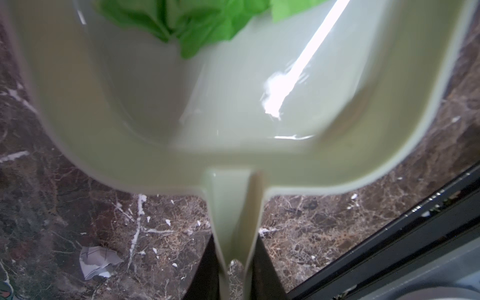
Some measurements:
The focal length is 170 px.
Lining up with the white crumpled paper scrap at (97,262) — what's the left/right and up/down move for the gripper in cm? Round it. Use signs: + is right and down.
(-16, 12)
What distance along the pointing axis separates the jaws from the white crumpled paper scrap at (97,262) in cm? Round it.
6
